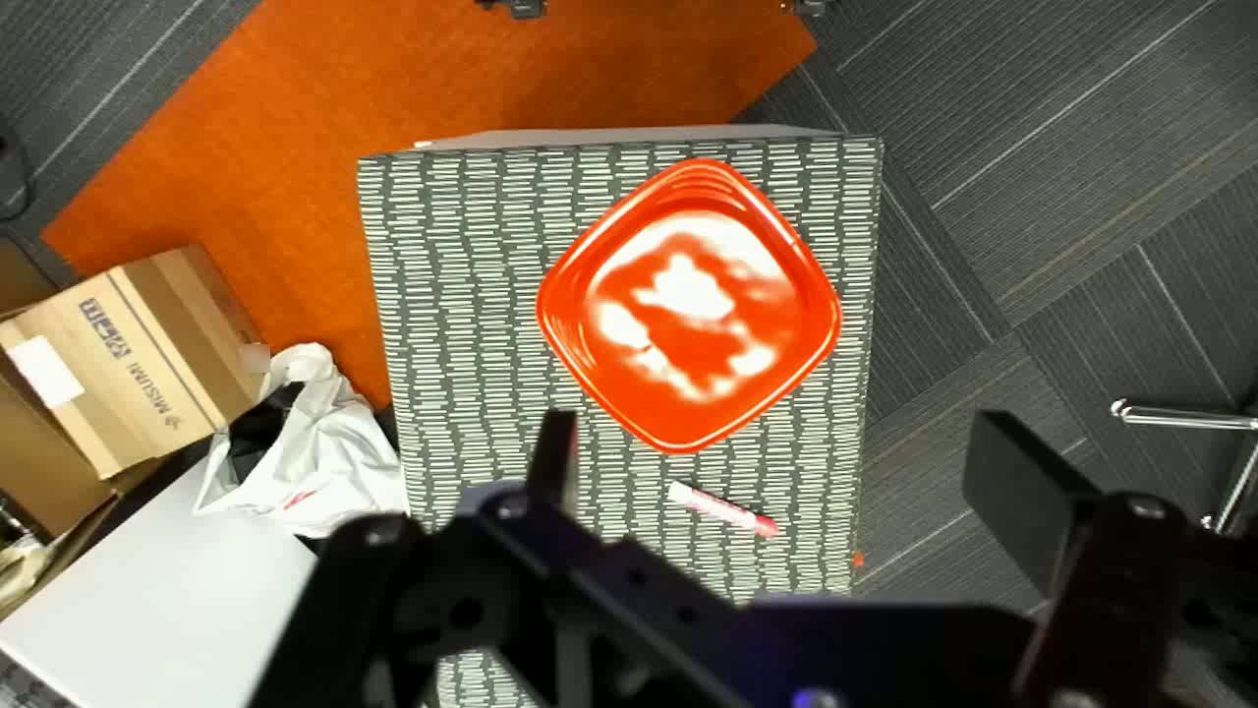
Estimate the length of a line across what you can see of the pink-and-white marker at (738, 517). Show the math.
Real size ≈ 13.1 cm
Endpoints: (668, 488), (777, 533)
Size in pixels = √((777 − 668)² + (533 − 488)²) = 118 px
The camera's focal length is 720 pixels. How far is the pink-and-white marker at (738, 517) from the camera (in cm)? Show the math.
Distance = focal length × real size / size in pixels = 720 × 13.1 / 118 = 79.9 cm
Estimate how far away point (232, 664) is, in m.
1.092
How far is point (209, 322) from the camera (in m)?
1.175
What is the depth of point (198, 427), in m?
1.125
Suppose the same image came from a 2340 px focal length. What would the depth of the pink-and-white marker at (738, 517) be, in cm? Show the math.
Distance = focal length × real size / size in pixels = 2340 × 13.1 / 118 = 259.8 cm
